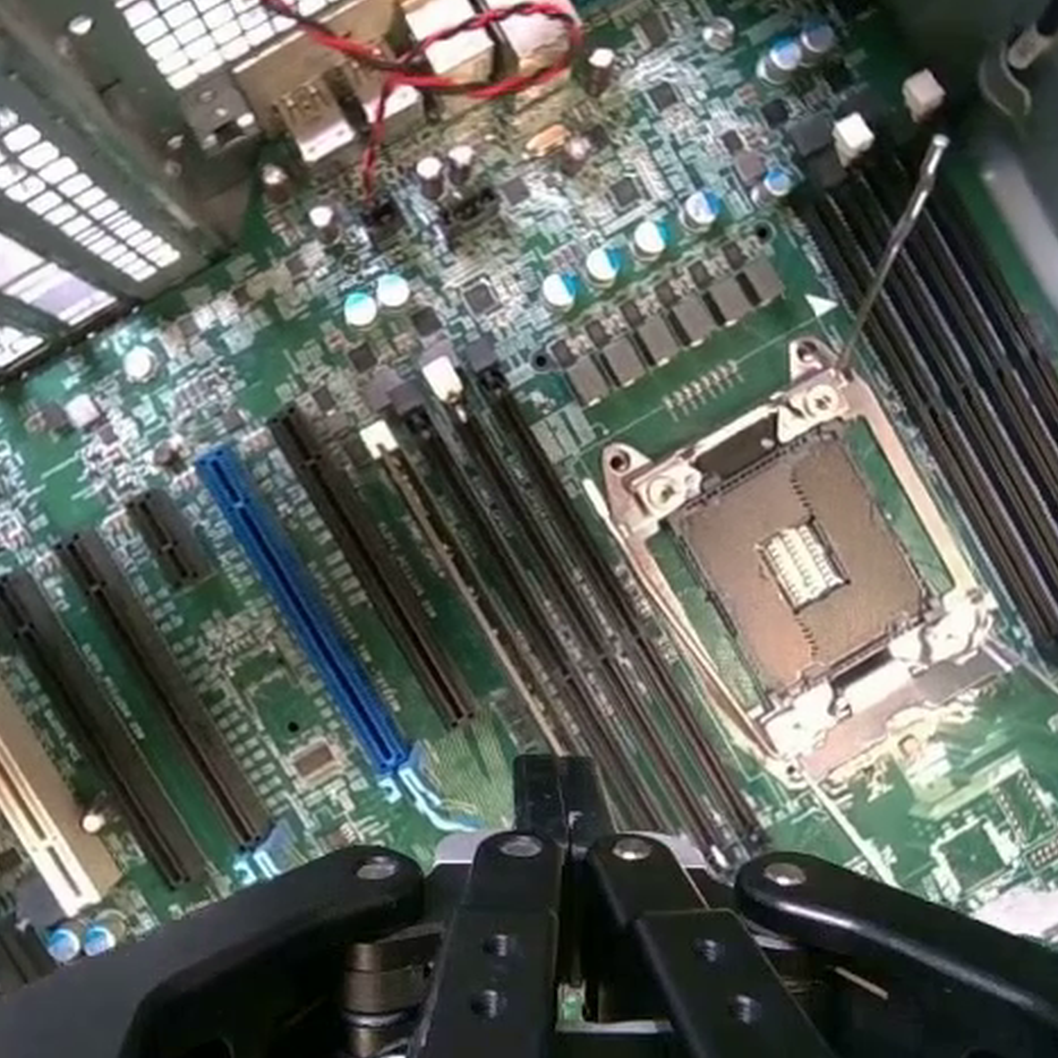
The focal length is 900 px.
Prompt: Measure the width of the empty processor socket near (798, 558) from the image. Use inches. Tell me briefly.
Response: The physical width of the empty processor socket near (798, 558) comes out to 1.9 inches.

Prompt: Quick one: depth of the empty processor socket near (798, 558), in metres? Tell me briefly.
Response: Along the camera's viewing axis, the empty processor socket near (798, 558) is 0.231 metres out.

